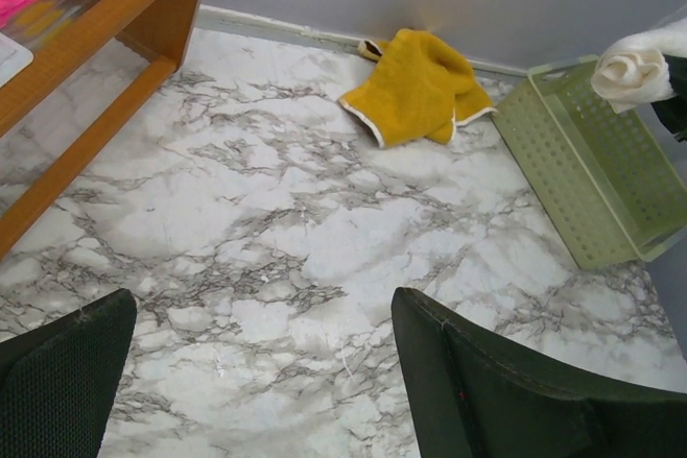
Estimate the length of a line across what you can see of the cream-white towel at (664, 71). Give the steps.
Actual span ≈ 7.9 cm
Edge pixels: (651, 31), (673, 96)
Span in the image = √((673 − 651)² + (96 − 31)²) = 69 px
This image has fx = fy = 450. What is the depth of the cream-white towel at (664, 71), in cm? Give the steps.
Depth = focal length × actual span / span in the image = 450 × 7.9 / 69 = 51.5 cm
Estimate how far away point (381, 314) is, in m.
0.48
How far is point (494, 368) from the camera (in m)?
0.08
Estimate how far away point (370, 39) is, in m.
0.63
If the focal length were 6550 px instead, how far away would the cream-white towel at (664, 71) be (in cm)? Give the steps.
Depth = focal length × actual span / span in the image = 6550 × 7.9 / 69 = 749.9 cm
